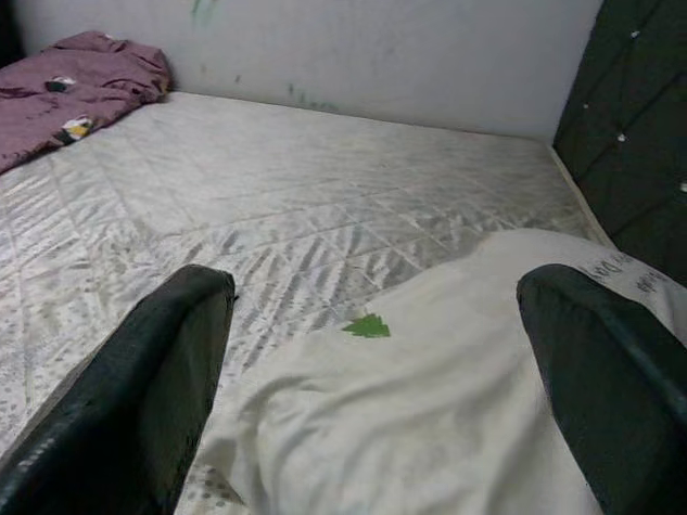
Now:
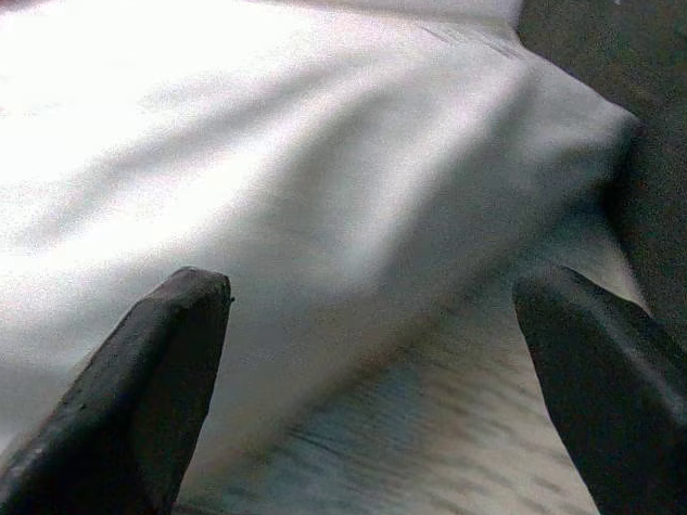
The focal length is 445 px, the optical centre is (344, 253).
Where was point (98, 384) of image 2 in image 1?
on the gripper
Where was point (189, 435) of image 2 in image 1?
on the gripper
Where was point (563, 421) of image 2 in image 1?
on the gripper
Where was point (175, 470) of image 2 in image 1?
on the gripper
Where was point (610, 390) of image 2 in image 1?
on the gripper
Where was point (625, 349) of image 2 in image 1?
on the gripper
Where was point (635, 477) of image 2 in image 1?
on the gripper
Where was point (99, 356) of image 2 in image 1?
on the gripper
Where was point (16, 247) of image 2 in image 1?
out of view
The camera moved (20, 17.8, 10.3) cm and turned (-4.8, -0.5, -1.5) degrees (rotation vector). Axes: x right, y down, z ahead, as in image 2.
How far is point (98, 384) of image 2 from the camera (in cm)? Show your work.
Same point in image 1: it moves with the camera, so can't triangulate
Depth by eye: about 5.8 cm
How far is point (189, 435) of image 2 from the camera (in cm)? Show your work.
Same point in image 1: it moves with the camera, so can't triangulate
Depth by eye: about 7.8 cm
